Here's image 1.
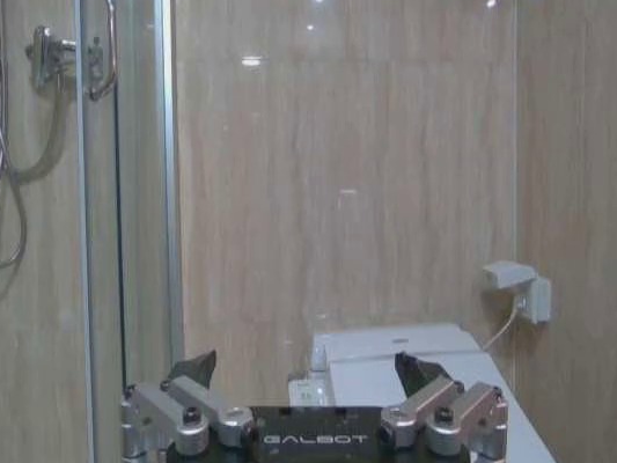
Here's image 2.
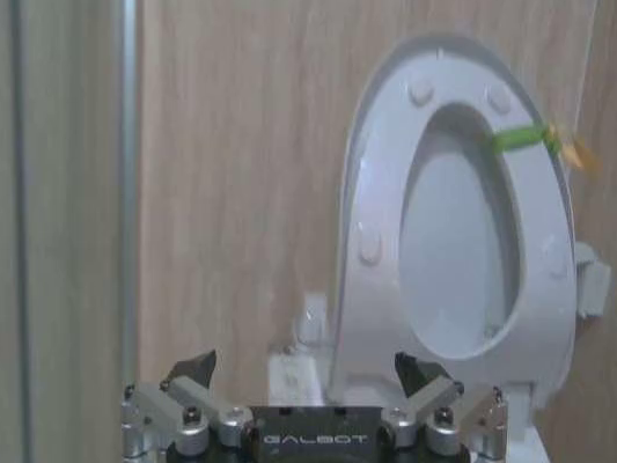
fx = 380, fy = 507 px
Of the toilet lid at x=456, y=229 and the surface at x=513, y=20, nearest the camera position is the toilet lid at x=456, y=229.
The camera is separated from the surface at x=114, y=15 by 77.1 cm.
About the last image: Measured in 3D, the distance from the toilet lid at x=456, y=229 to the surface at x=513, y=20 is 52.1 cm.
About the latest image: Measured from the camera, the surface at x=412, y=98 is 61.6 cm away.
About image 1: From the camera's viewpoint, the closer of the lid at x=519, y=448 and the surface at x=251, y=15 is the lid at x=519, y=448.
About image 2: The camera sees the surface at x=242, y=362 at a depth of 90.7 cm.
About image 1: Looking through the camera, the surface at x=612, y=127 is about 91.5 cm away.
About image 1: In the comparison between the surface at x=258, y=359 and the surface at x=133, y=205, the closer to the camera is the surface at x=133, y=205.
